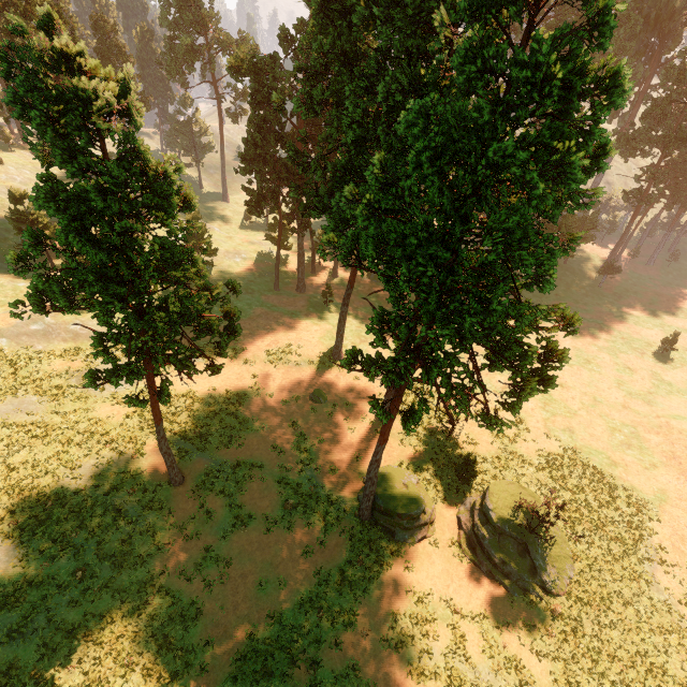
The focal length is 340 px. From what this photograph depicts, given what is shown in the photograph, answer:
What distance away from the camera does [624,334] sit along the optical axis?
163 ft

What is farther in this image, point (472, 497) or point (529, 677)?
point (472, 497)

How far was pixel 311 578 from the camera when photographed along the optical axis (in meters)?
21.7

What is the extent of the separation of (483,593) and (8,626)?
26.1 m

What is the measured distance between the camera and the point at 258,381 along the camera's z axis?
112 ft

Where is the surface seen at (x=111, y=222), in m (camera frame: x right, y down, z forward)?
(-8.54, -4.44, 12.62)

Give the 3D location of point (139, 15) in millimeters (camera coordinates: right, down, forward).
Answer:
(-47216, -75719, 79312)

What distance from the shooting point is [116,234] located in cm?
1173

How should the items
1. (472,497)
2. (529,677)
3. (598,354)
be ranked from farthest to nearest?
(598,354) > (472,497) > (529,677)

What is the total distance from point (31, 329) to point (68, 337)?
8.82 ft

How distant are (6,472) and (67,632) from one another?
10672mm

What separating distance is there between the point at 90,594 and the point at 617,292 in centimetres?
7726

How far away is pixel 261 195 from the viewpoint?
128 feet

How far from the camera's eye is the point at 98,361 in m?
30.6

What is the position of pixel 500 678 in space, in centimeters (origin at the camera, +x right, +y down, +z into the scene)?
(859, 1833, 1877)

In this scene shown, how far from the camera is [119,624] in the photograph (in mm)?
18125

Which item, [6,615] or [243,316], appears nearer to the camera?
[6,615]

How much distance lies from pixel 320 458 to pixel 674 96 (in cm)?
6945

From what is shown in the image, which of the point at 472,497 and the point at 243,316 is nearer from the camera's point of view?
the point at 472,497

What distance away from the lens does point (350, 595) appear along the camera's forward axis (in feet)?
69.3

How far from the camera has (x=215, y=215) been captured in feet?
212

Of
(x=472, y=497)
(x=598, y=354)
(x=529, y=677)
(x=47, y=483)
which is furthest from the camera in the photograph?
(x=598, y=354)

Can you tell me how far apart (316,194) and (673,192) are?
66.9 m
